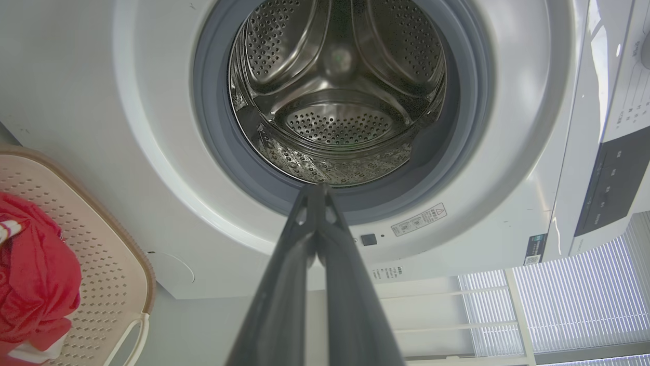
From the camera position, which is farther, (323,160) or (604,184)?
(323,160)

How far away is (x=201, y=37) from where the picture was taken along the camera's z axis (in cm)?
26.9

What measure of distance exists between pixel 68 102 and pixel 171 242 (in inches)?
9.99

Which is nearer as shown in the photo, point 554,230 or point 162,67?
point 162,67

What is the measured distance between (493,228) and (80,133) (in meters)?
0.582

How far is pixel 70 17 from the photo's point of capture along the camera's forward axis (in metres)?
0.247

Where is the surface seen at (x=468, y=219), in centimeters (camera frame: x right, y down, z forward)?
(20.2, 5.1, 36.4)

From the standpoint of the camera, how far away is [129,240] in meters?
0.374

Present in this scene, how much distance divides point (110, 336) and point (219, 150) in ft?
1.025

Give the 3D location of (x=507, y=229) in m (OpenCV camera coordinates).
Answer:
(0.255, 0.065, 0.358)

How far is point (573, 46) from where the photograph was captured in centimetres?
22.8

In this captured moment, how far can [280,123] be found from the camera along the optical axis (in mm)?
733

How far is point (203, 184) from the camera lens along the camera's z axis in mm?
385

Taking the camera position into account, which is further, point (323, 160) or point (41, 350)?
point (323, 160)

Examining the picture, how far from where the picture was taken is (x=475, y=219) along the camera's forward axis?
35.9cm

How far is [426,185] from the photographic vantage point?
13.74 inches

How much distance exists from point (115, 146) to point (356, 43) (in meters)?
0.525

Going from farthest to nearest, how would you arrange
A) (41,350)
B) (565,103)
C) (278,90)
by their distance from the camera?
(278,90), (41,350), (565,103)

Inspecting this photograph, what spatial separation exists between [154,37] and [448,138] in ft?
1.184

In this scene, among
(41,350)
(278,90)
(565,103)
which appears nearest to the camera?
(565,103)

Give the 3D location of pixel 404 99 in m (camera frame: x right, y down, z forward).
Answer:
(0.203, -0.214, 0.654)

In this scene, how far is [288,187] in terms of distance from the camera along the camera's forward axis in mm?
423

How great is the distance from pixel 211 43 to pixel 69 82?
0.188 metres
